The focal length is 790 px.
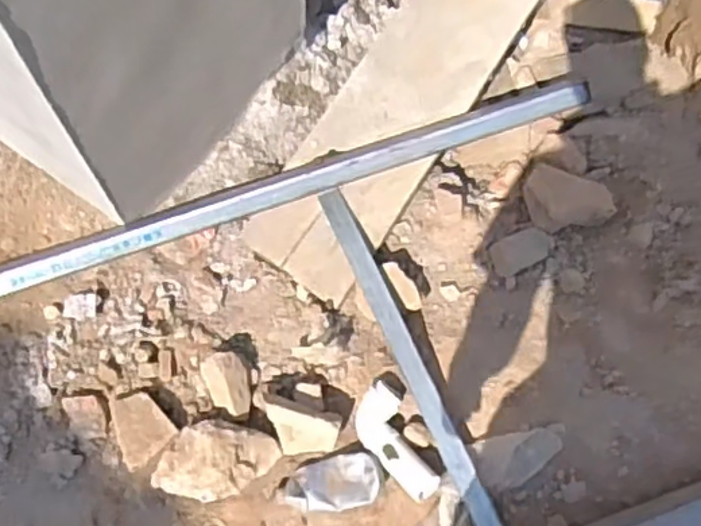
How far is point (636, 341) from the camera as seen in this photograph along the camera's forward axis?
1.308m

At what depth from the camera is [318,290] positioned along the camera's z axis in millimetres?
1387

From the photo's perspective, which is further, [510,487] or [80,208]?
[80,208]

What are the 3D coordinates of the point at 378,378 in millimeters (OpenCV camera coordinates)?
(46, 193, 1309)

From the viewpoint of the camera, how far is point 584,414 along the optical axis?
126.9cm

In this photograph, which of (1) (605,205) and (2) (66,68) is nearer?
(2) (66,68)

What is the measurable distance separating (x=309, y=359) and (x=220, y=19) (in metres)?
0.574

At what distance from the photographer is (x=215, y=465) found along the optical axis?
3.911ft

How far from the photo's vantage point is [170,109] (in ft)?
4.269

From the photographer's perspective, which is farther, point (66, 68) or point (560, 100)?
point (560, 100)

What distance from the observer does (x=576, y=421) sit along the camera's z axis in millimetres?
1269

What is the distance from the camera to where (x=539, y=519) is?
3.968ft

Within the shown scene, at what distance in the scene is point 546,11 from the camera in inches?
72.22

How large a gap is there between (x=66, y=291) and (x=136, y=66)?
45.4 centimetres

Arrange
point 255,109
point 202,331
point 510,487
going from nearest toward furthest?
point 510,487
point 202,331
point 255,109

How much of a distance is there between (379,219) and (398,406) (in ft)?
1.137

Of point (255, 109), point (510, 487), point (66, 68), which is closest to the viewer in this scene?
point (66, 68)

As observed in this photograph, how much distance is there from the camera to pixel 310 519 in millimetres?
1241

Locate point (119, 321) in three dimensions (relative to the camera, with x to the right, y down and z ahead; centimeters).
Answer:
(-39.4, 10.1, 133.7)

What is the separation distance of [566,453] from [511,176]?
558 millimetres

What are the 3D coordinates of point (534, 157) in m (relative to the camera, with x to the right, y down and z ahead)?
(0.352, -0.201, 1.518)

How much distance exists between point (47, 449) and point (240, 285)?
41.7 centimetres

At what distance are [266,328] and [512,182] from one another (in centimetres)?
56.0
